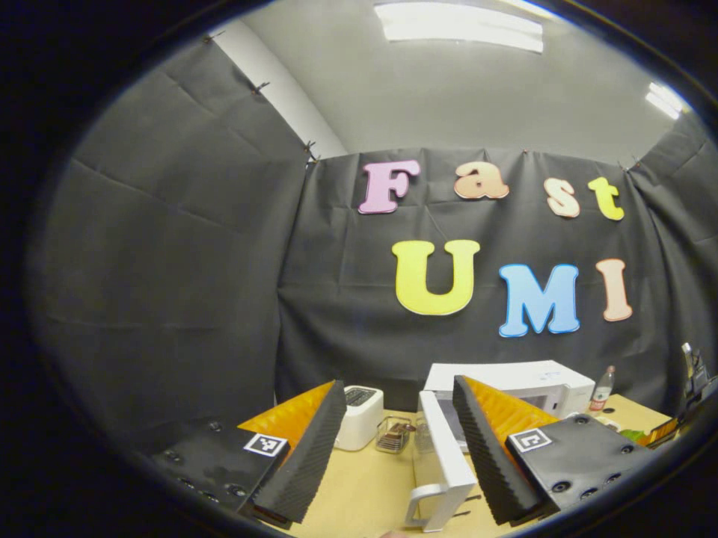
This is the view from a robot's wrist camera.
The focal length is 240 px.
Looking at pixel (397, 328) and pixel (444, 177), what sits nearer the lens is pixel (397, 328).
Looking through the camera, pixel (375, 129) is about 226.6 cm away.
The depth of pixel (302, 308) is 100.7 cm.
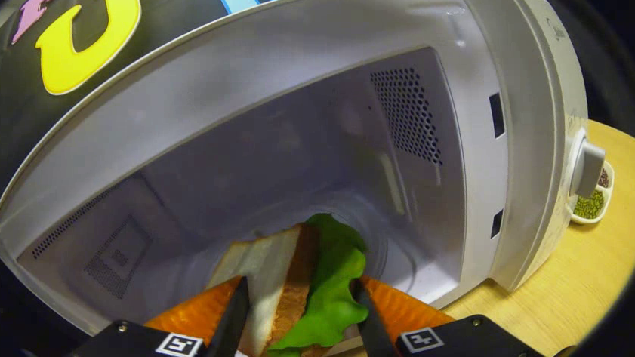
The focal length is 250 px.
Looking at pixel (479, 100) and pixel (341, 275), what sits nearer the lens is pixel (479, 100).
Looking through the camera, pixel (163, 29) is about 28.2 cm away.
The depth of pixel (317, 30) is 6.1 cm.
